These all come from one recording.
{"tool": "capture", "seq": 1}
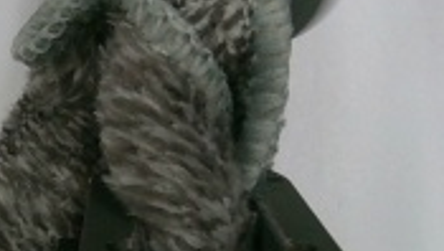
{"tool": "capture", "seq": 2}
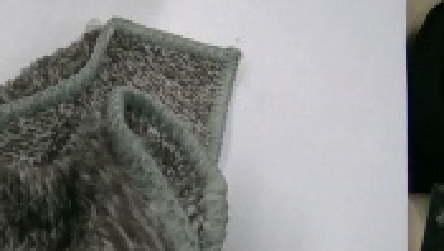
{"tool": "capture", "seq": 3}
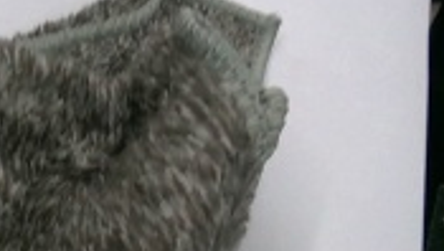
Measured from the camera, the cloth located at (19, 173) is 123 mm away.
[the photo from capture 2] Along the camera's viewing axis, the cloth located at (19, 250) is 126 mm out.
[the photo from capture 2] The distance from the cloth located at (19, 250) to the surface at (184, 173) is 45 mm.
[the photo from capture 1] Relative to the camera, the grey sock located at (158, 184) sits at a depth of 85 mm.
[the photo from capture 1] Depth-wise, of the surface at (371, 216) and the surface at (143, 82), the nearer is the surface at (143, 82).
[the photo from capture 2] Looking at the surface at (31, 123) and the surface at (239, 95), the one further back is the surface at (239, 95).
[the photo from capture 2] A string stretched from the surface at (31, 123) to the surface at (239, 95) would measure 78 mm.
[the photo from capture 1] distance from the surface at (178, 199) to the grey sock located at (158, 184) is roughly 4 mm
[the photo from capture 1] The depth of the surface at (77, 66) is 101 mm.
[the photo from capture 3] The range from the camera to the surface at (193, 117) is 112 mm.
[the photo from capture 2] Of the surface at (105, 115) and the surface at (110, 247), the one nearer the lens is the surface at (110, 247).
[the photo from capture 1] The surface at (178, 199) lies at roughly 84 mm from the camera.
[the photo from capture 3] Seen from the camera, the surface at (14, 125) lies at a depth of 125 mm.
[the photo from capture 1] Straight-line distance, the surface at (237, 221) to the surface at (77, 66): 42 mm.
